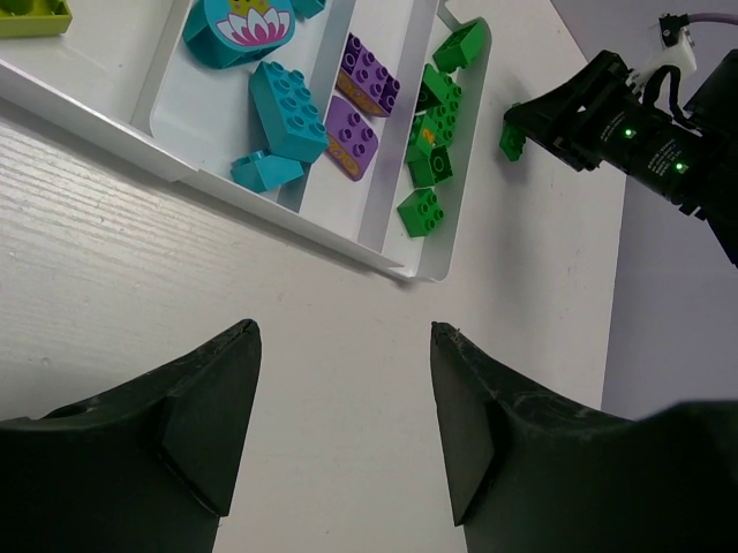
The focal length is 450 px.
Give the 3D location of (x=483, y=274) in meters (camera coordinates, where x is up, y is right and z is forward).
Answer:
(0.007, 0.136, 0.498)

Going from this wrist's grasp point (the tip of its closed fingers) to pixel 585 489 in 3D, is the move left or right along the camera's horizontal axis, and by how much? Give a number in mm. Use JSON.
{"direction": "right", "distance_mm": 32}

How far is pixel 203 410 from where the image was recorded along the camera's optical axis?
3.82 inches

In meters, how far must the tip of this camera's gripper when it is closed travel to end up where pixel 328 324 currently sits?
0.205

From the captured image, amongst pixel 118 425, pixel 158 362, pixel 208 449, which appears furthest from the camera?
pixel 158 362

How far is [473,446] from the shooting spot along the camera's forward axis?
0.298 ft

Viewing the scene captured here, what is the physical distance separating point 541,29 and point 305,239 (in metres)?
0.479

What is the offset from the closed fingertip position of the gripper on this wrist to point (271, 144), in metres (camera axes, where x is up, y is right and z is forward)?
(0.100, -0.049, 0.127)

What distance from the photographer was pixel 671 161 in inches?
15.08

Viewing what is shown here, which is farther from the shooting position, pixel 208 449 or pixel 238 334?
pixel 238 334

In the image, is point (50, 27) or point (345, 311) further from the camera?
point (345, 311)

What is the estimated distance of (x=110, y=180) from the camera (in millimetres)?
248

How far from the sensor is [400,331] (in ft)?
1.339

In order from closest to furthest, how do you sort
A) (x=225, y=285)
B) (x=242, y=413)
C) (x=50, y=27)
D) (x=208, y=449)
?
(x=208, y=449), (x=242, y=413), (x=50, y=27), (x=225, y=285)

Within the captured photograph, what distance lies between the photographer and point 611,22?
24.40 inches

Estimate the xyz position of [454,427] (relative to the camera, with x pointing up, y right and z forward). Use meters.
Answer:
(-0.036, 0.023, 0.109)

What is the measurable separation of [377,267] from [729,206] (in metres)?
0.279

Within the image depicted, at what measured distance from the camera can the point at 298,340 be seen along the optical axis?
0.334m

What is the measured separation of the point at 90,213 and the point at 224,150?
0.289ft

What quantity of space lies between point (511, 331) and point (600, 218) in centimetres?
32.6

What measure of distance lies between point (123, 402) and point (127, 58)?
0.241 meters

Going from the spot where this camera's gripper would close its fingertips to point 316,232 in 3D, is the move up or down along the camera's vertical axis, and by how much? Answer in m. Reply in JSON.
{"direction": "up", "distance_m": 0.050}

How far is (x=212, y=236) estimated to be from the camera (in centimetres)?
28.8

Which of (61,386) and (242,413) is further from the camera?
(61,386)

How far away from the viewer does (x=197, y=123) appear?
276mm

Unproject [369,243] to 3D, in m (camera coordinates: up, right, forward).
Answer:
(0.030, 0.007, 0.361)

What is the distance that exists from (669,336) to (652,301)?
0.068 meters
